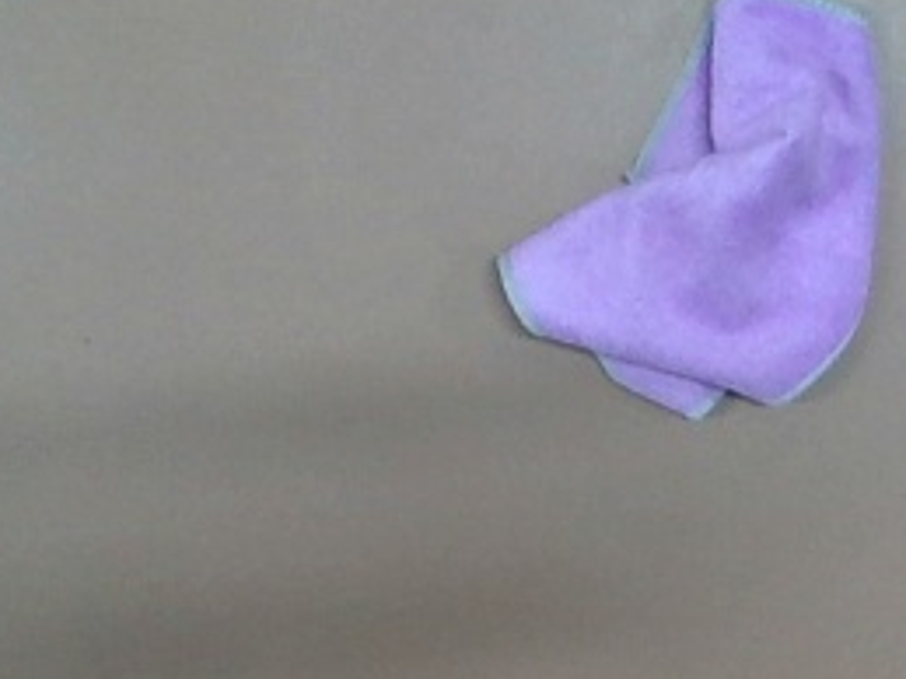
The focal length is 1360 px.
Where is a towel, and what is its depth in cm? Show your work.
Location: (715, 274)
Opposite edges: (612, 377), (872, 66)
Size in pixels = sqrt((872 - 612)^2 + (377 - 66)^2) = 405 px
Physical size: about 17.9 cm
Distance from the camera = focal length * physical size / size in pixels = 1360 * 17.9 / 405 = 60.1 cm
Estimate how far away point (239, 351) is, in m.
0.632
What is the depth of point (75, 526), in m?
0.653
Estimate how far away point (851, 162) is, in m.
0.593
